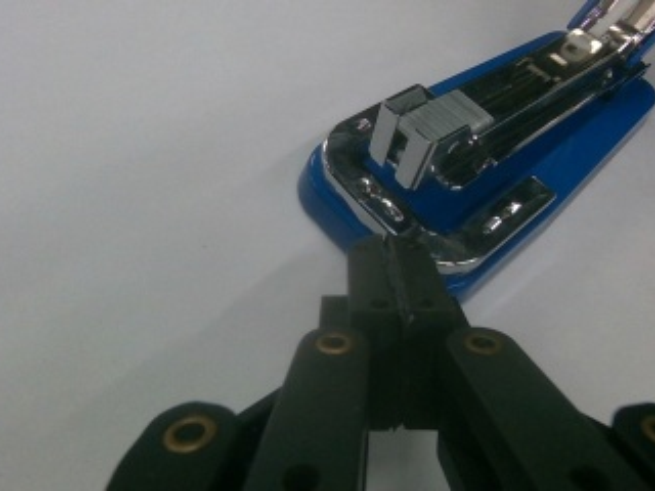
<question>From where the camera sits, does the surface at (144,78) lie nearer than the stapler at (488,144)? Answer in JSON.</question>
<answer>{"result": false}</answer>
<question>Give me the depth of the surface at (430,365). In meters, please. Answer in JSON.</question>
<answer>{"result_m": 0.072}</answer>
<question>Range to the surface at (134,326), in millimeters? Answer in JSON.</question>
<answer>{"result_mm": 102}</answer>
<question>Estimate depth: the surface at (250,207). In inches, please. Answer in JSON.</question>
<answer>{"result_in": 4.8}</answer>
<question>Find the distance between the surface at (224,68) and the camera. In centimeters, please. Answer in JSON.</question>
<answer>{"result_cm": 15.0}</answer>
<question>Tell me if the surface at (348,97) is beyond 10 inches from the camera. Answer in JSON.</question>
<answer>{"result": false}</answer>
